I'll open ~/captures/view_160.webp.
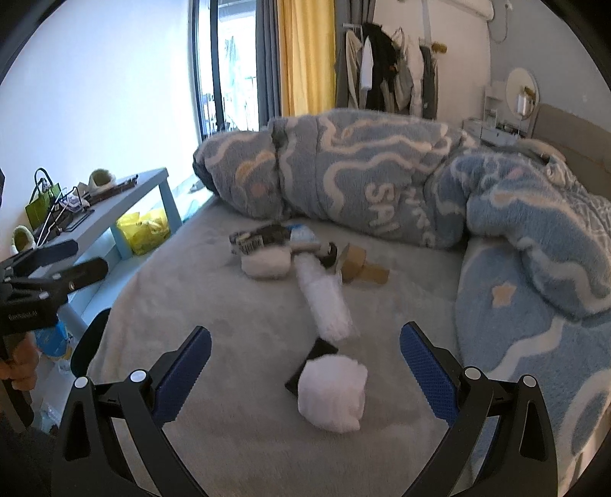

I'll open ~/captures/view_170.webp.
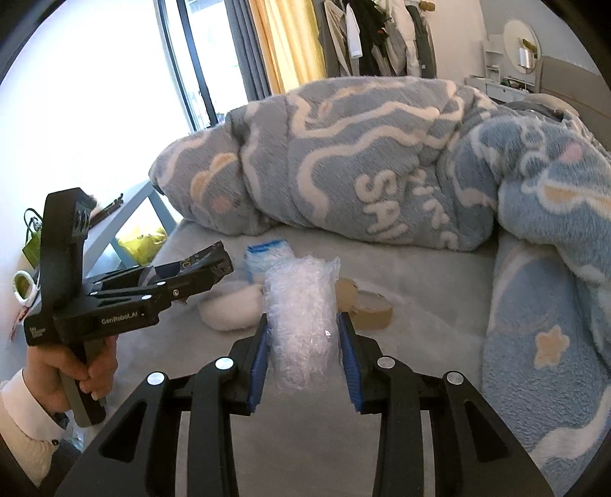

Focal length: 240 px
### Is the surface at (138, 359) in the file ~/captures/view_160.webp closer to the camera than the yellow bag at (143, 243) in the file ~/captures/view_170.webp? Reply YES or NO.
YES

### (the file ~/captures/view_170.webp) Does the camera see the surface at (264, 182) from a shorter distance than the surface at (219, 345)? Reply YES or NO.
NO

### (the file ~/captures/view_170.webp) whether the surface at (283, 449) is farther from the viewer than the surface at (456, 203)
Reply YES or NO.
NO

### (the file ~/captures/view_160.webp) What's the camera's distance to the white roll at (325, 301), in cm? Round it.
21

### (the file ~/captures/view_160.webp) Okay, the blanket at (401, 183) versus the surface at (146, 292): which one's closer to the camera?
surface at (146, 292)

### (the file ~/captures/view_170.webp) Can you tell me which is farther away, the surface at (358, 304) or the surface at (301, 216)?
surface at (301, 216)

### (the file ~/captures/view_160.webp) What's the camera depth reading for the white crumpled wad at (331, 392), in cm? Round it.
14

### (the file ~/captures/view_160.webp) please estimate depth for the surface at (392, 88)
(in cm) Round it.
142

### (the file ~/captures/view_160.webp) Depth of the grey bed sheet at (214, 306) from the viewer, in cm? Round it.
24

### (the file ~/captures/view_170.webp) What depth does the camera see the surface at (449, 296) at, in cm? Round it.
21

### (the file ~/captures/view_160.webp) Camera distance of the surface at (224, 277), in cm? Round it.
28

